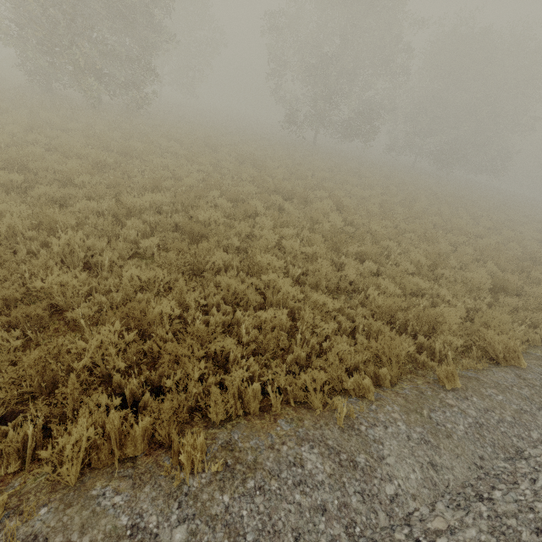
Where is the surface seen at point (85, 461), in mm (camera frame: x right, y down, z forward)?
(-1598, 1635, 2330)

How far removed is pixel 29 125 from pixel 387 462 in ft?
51.5

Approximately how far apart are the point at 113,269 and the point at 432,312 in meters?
6.16

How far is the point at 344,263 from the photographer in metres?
7.30

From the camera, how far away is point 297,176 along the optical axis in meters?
14.6

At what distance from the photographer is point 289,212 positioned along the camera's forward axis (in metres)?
9.76

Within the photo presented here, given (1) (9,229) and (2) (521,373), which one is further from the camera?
(1) (9,229)

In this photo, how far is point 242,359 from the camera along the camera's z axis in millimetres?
4105

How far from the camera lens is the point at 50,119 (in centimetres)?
1297

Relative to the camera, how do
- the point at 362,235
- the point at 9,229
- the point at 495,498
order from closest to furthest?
the point at 495,498 < the point at 9,229 < the point at 362,235

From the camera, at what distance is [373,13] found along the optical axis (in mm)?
24594

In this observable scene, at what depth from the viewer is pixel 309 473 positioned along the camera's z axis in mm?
2576

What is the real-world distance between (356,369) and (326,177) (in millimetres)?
15097

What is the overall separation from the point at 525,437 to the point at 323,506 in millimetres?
3045

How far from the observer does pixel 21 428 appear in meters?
2.54

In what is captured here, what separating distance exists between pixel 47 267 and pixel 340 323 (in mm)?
5325

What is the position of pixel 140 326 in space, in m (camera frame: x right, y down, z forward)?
(-1.89, 0.80, 3.91)

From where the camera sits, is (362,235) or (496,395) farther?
(362,235)

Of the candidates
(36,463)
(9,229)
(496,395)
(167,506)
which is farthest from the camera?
(9,229)

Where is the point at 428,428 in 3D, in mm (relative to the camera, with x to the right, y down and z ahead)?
(1905, 1916, 3287)

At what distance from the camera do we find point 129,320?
3.66m

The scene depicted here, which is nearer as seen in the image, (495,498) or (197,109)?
(495,498)
